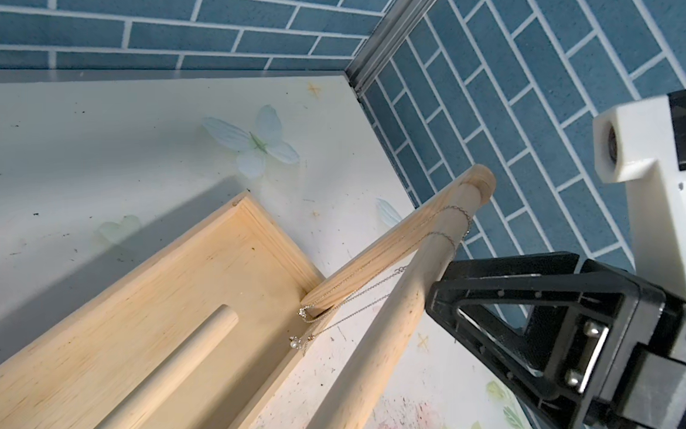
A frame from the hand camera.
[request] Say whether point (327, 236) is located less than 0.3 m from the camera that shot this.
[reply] Nope.
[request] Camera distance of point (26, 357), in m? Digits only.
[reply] 0.279
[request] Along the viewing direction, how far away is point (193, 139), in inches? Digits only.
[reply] 17.6
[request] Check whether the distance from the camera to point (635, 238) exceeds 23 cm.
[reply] Nope.
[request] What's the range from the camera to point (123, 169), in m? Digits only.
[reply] 0.394
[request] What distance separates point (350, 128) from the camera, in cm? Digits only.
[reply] 60.4
